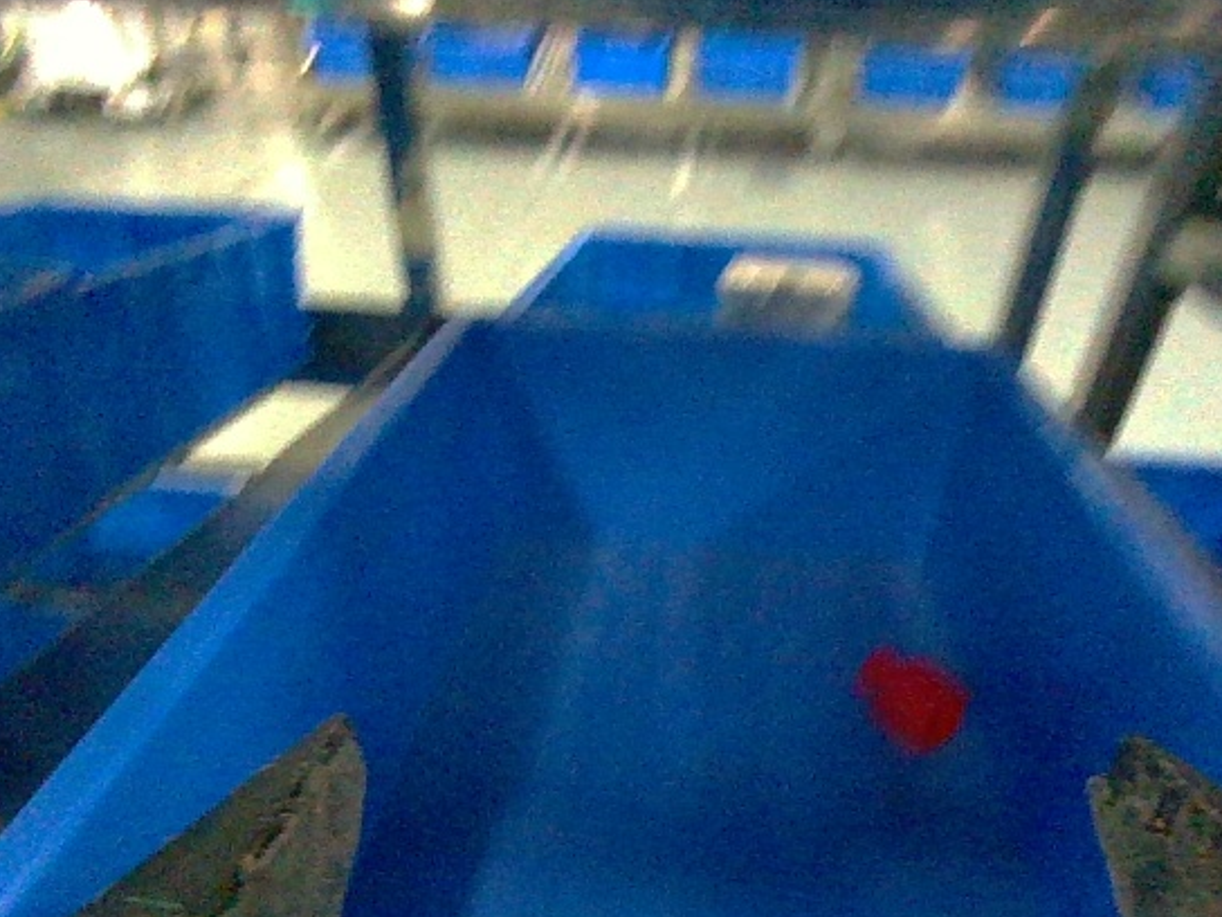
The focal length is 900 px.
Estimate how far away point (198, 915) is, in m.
0.068
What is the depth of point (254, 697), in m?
0.307
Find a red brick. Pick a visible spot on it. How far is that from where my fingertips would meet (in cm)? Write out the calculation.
Where the fingertips would meet: pixel (729, 750), depth ~ 10.1 cm
Red brick: pixel (913, 700), depth ~ 49.2 cm
Forward = object depth - fingertip depth = 49.2 - 10.1 = 39.1 cm
Right of the fingertips ~ 13.6 cm
Down from the fingertips ~ 6.1 cm
Total distance = sqrt(forward**2 + right**2 + down**2) = sqrt(39.1**2 + 13.6**2 + 6.1**2) = 41.8 cm
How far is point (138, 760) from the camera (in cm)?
24.5
